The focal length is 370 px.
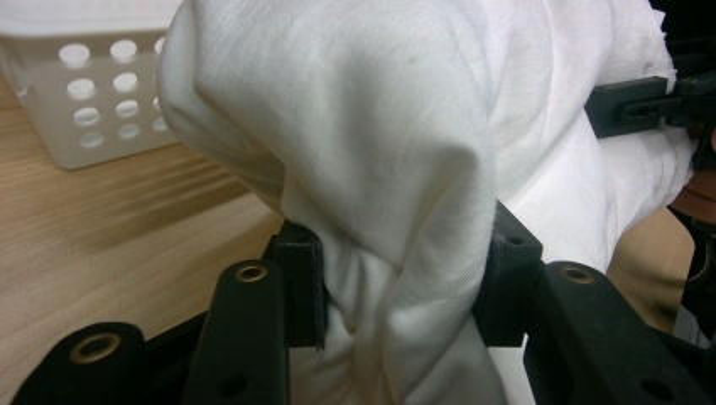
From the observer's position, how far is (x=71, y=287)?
0.15 metres

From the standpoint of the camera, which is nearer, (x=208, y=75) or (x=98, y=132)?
(x=208, y=75)

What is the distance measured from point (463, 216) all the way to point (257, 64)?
4.8 cm

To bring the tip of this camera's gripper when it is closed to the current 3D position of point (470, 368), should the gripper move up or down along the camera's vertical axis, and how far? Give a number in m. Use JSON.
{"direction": "down", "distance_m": 0.025}

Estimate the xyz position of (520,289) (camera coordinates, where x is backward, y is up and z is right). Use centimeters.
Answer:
(-7.2, -1.7, 3.2)

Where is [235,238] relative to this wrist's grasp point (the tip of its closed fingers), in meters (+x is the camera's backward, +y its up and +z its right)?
(-0.071, -0.011, -0.071)

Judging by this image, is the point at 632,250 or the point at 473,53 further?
the point at 632,250

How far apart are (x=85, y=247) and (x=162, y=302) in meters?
0.04

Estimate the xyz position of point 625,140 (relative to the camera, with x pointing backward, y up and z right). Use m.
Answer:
(-0.178, 0.030, 0.131)

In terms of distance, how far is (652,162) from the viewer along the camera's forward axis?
0.18 metres

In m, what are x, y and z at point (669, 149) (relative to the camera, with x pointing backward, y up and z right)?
(-0.181, 0.027, 0.155)

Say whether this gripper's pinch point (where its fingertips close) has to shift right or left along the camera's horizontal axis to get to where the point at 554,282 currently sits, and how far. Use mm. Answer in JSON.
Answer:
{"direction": "right", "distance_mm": 26}

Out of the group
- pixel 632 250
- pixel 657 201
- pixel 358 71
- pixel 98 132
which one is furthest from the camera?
pixel 632 250

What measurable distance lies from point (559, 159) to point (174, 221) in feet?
0.54

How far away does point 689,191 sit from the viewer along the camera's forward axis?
0.21 m

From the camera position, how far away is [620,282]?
0.982ft

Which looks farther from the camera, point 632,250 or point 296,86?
point 632,250

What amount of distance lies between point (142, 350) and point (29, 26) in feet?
0.35

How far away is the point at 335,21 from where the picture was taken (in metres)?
0.07

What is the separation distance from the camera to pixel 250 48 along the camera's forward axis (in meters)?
0.07

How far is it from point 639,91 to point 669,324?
0.815ft

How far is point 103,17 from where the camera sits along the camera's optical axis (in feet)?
0.39

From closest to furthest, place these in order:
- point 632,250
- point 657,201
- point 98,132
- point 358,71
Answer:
point 358,71
point 98,132
point 657,201
point 632,250

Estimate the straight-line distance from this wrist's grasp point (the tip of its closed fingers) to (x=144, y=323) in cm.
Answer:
11.2

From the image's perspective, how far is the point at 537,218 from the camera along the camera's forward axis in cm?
10.6

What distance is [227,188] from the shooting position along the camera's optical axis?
7.76 inches

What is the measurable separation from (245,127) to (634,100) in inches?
6.96
